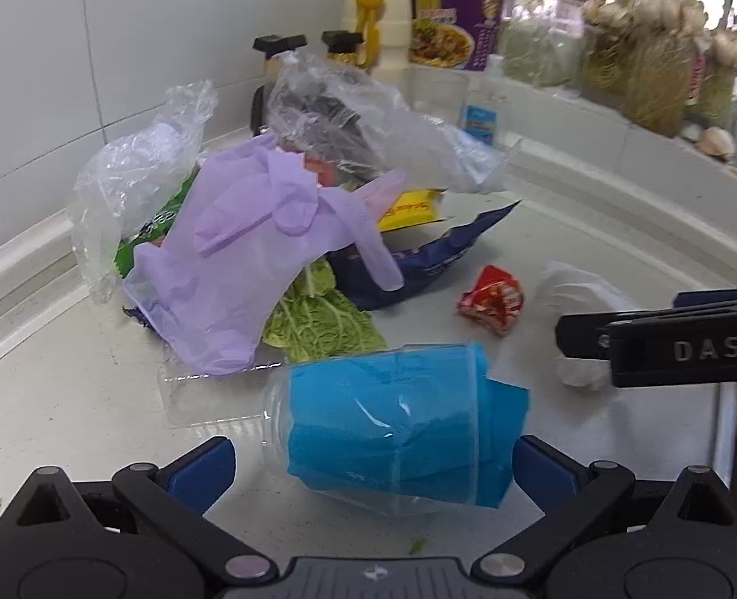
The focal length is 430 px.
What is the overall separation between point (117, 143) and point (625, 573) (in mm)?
266

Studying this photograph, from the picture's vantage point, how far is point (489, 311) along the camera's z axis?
9.63 inches

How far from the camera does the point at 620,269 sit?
32.3cm

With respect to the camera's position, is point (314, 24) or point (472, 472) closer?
point (472, 472)

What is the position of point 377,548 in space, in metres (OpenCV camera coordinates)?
(0.003, 0.100, 0.152)

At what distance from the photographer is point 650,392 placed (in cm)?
21.8

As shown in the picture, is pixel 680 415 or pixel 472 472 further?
pixel 680 415

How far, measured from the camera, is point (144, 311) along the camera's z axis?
0.194m

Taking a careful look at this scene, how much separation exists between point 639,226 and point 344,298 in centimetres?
29.9

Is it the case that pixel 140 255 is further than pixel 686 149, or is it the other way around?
pixel 686 149

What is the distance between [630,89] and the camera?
0.312m

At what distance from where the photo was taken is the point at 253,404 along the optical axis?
0.206 m

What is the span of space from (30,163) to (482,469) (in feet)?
1.077

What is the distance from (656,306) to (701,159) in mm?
149

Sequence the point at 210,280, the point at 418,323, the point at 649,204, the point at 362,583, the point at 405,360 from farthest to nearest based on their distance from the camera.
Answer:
the point at 649,204 → the point at 418,323 → the point at 210,280 → the point at 405,360 → the point at 362,583

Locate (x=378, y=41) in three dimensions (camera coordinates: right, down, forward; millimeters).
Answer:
(8, -231, 331)

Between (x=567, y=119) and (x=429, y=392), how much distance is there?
1.092 ft

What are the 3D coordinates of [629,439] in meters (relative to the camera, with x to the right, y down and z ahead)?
(0.143, 0.073, 0.192)

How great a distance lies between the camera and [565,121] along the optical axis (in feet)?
1.150

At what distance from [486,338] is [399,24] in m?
0.294

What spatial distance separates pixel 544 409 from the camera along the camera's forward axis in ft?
0.685

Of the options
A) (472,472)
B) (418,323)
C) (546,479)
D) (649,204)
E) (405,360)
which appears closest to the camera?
(546,479)

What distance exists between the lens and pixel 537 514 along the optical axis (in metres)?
0.163
